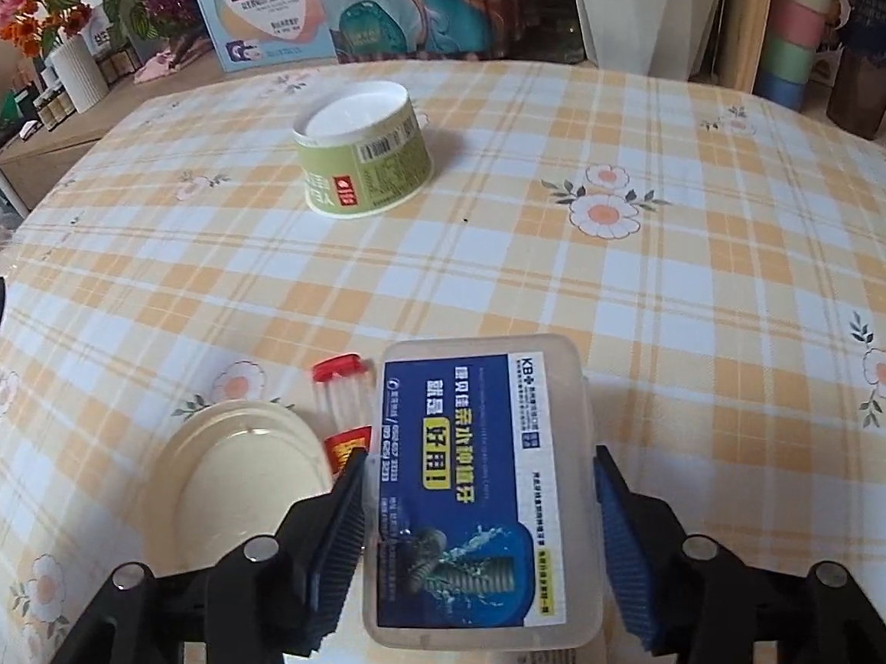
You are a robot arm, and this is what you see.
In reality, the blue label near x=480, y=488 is 0.040m wide.
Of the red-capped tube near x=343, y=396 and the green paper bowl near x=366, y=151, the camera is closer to the red-capped tube.
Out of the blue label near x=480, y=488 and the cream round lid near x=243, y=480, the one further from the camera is the cream round lid.
